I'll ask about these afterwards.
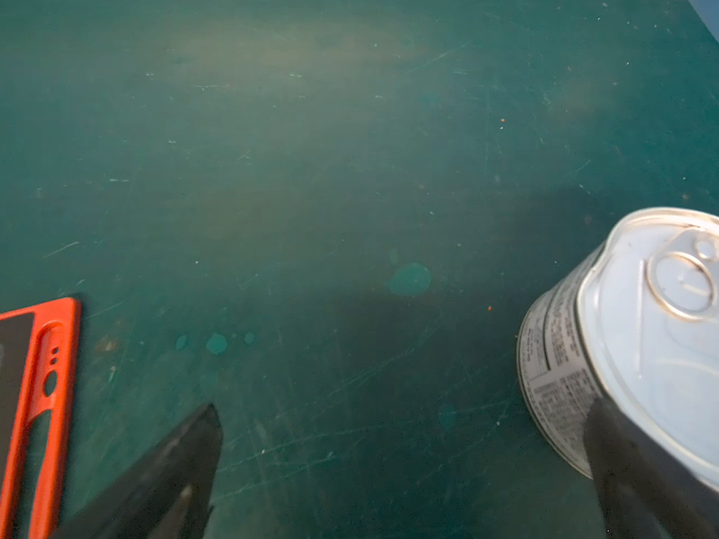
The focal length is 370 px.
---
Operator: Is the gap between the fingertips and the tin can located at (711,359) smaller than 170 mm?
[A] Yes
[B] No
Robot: [A]
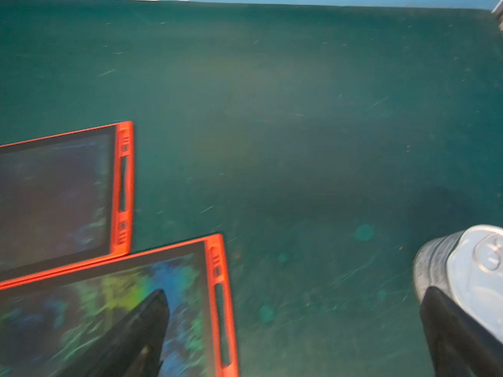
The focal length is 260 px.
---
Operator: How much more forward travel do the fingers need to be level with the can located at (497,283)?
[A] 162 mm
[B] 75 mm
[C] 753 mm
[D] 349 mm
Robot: [B]
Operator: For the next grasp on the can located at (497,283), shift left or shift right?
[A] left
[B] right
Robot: [B]
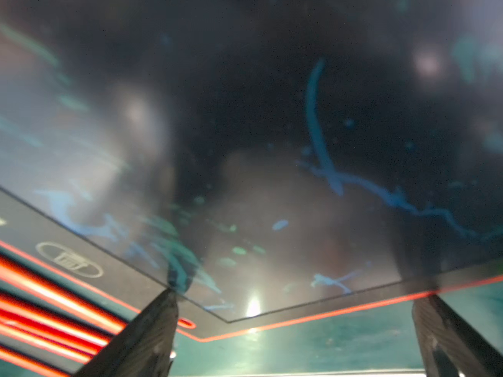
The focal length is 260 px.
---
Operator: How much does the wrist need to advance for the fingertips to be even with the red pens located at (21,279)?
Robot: 9 mm
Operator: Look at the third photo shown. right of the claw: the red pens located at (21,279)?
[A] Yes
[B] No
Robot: [B]
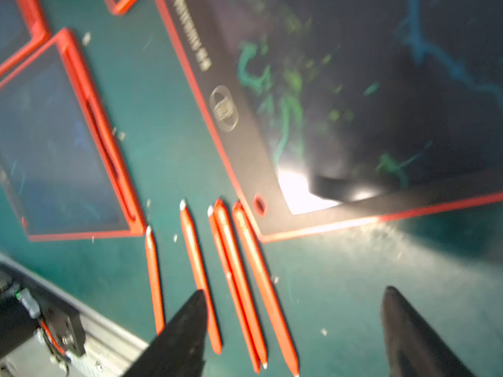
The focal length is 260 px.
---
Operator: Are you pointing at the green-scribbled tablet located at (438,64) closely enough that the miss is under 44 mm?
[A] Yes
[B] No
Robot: [B]
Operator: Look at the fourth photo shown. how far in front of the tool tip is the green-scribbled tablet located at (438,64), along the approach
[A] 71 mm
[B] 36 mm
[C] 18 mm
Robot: [B]
